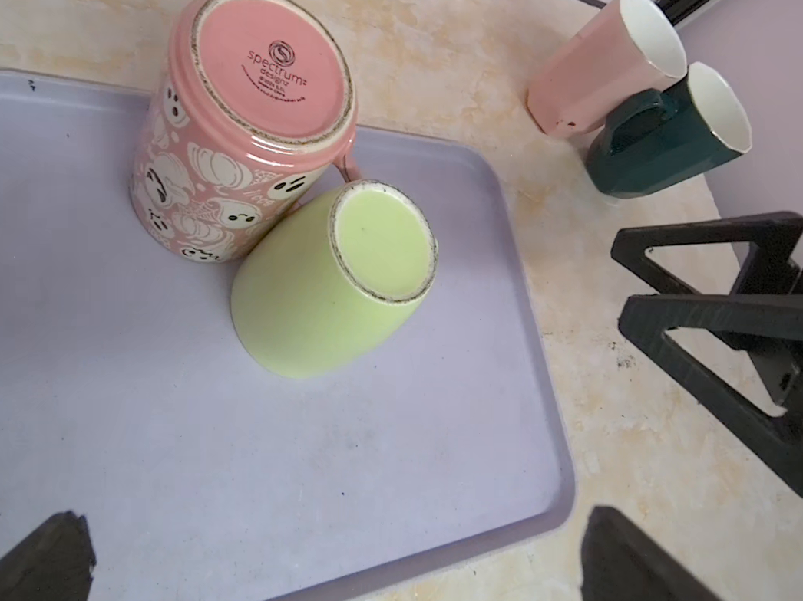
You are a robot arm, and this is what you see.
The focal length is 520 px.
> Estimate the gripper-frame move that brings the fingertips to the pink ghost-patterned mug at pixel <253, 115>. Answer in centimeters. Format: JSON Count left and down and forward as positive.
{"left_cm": 3, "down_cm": -4, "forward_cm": 14}
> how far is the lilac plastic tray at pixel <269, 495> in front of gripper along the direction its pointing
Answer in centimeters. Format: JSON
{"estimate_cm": 12}
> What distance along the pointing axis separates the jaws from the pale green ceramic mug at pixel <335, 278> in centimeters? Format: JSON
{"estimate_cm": 13}
